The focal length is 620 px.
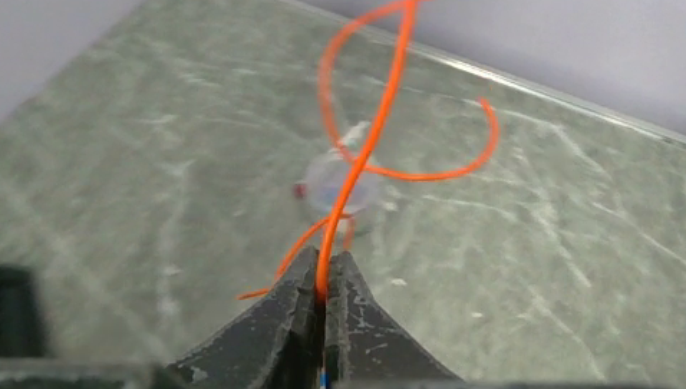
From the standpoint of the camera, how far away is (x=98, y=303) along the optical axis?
500mm

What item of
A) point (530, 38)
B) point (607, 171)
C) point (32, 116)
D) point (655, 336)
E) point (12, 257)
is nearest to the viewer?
point (655, 336)

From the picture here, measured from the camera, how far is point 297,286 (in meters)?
0.115

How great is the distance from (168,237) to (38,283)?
0.359 feet

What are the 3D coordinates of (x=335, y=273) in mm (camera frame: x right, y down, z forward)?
(-2, 16, 124)

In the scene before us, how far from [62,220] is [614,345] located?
18.60 inches

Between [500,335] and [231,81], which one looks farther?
[231,81]

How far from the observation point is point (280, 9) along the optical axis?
72.0 cm

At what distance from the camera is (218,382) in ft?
0.238

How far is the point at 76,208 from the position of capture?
0.554 meters

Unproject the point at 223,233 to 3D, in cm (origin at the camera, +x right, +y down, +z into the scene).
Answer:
(-10.3, 3.3, 53.8)

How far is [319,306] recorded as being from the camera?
10.9 centimetres

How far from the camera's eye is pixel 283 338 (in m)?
0.090

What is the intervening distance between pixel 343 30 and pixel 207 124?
19.6cm

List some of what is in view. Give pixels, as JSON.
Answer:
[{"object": "orange cable", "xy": [406, 20]}]

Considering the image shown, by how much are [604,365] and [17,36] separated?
1.974 ft

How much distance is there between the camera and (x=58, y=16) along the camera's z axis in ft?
2.079

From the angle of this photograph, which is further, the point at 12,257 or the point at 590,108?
the point at 590,108
